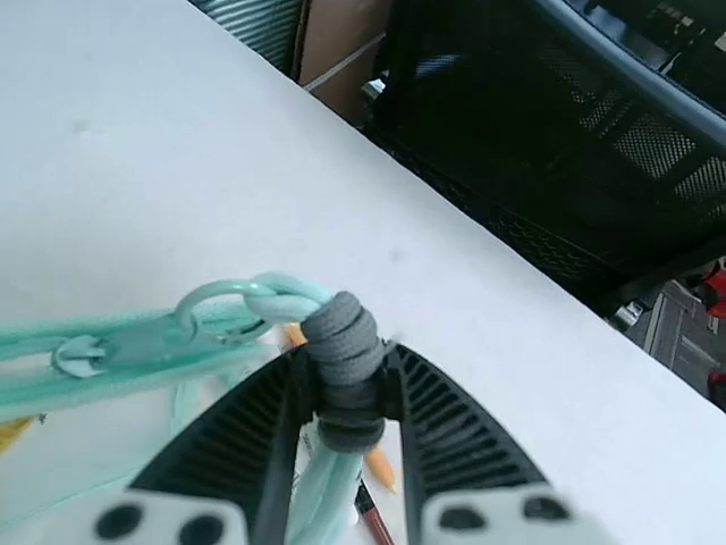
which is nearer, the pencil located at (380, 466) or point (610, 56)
The pencil located at (380, 466)

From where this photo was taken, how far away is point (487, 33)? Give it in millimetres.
~488 mm

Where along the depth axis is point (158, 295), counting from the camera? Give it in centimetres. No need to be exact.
~36 cm

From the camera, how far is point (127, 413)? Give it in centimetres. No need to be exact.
~31 cm

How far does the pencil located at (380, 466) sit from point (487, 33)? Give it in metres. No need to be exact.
~0.40 m

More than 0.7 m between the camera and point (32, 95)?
No

